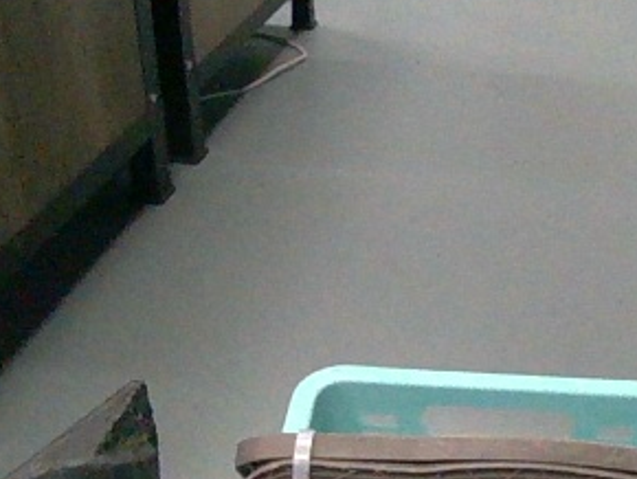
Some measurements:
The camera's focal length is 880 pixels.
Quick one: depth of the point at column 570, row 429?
609 millimetres
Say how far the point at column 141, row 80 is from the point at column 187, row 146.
161 millimetres
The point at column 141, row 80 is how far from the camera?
1168 millimetres
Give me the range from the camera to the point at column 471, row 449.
386 millimetres
